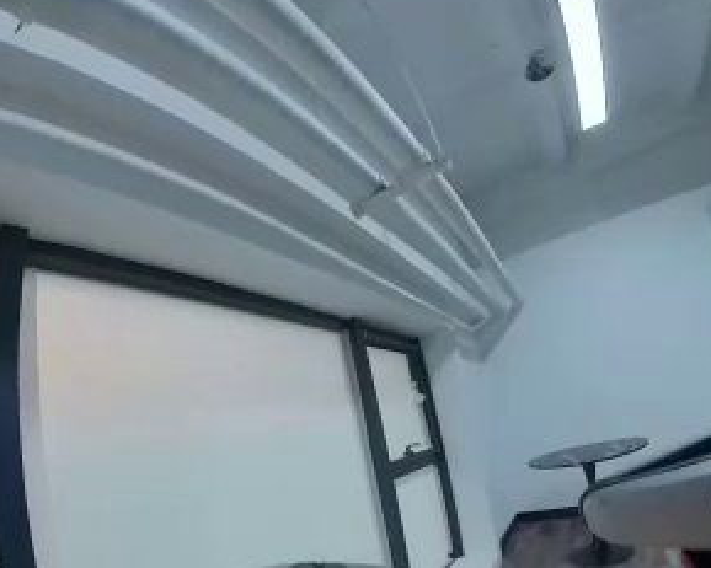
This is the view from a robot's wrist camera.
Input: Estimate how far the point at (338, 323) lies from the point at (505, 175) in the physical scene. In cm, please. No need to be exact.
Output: 259 cm
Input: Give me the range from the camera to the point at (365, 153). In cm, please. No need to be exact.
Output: 132 cm
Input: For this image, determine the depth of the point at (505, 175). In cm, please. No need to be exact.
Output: 363 cm
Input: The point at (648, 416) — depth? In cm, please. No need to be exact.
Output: 237 cm
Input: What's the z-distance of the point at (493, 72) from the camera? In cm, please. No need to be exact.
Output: 253 cm
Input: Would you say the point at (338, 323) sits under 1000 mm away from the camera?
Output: No
